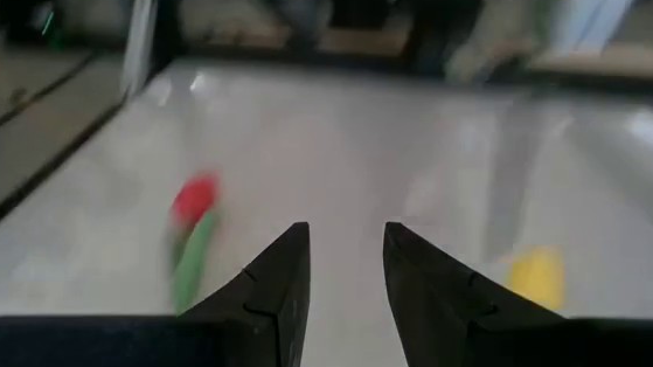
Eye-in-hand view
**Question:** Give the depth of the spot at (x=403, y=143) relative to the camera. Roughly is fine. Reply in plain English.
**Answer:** The spot at (x=403, y=143) sits 41 cm from the camera.

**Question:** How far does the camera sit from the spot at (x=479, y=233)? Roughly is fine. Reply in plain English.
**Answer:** The range from the camera to the spot at (x=479, y=233) is 31 cm.

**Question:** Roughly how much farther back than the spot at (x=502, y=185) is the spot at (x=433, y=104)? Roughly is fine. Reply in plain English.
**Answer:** With the spot at (x=502, y=185) set to zero depth, the spot at (x=433, y=104) sits at 11 cm.

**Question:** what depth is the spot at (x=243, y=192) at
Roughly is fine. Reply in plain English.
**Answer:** The distance from the camera to the spot at (x=243, y=192) is 34 cm.

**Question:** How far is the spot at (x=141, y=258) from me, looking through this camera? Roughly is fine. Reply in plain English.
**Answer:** Looking through the camera, the spot at (x=141, y=258) is about 29 cm away.

